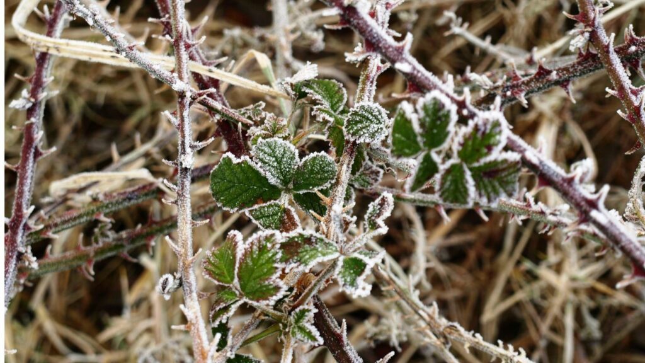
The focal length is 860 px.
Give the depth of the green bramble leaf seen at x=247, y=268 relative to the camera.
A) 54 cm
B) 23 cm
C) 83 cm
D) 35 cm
D)
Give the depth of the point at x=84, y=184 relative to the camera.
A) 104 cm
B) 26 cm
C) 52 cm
C)
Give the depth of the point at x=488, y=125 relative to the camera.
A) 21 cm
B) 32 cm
B)
